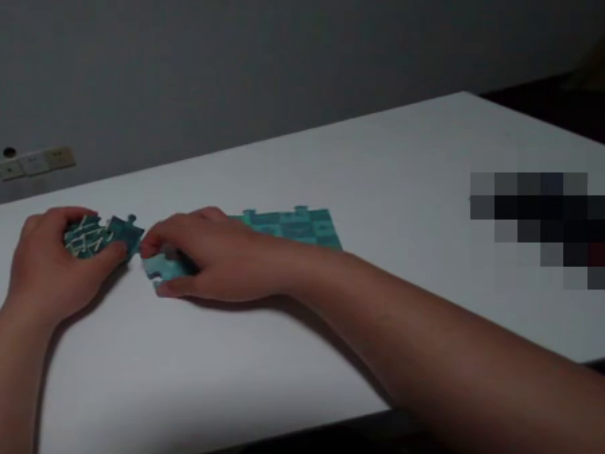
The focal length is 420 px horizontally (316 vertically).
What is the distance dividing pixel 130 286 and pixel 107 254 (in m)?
0.048

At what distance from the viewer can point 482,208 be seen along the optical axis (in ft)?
1.673

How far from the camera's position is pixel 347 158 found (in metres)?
0.547

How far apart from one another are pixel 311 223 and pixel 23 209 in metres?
0.347

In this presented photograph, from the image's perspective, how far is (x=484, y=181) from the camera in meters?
0.518

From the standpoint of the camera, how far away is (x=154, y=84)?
4.119 feet

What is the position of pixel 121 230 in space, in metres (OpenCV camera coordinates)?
(-0.161, -0.002, 0.370)

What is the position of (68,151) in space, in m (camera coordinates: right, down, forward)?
(-0.682, -0.329, 1.200)

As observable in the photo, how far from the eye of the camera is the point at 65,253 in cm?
31.6

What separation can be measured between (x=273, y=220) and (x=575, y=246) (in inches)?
9.83

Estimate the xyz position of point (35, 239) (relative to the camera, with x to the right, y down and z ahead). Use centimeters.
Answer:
(-21.5, 0.5, 30.7)

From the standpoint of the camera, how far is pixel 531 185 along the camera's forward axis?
1.643 ft

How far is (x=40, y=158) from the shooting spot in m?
1.163

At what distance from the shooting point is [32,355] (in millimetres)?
249

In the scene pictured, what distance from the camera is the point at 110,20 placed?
113.3cm
